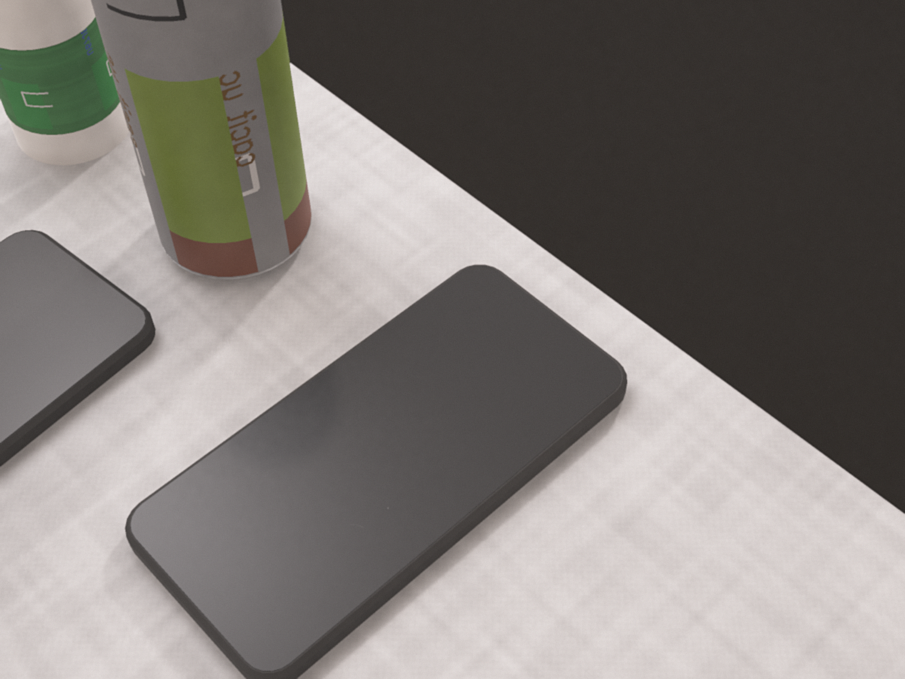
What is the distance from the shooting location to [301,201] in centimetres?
42.1

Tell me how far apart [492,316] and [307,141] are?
11.4 centimetres

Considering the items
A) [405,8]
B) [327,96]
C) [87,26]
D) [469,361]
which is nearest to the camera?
[469,361]

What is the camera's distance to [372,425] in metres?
0.38

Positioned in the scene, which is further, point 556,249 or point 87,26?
point 556,249

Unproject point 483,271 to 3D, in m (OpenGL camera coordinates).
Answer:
(0.010, 0.023, -0.419)

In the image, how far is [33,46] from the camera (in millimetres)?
422

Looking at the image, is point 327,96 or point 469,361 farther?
point 327,96

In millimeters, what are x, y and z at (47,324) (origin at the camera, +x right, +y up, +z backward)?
(-131, 5, -408)

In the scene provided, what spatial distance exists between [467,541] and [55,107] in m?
0.21

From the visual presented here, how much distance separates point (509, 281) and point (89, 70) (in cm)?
16.5

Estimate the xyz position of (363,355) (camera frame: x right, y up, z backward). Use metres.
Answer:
(-0.028, -0.005, -0.398)

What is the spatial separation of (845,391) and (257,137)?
0.41 m

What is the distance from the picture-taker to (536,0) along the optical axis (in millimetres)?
678

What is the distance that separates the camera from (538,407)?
385mm

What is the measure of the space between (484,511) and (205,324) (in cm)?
11.8

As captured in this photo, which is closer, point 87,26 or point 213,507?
point 213,507

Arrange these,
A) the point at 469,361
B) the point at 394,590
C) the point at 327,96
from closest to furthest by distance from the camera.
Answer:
1. the point at 394,590
2. the point at 469,361
3. the point at 327,96

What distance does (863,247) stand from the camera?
601mm

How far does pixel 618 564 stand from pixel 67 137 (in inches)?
9.80

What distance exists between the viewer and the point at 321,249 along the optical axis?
437 millimetres

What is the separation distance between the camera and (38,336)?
40.5 cm

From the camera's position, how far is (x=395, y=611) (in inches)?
13.91
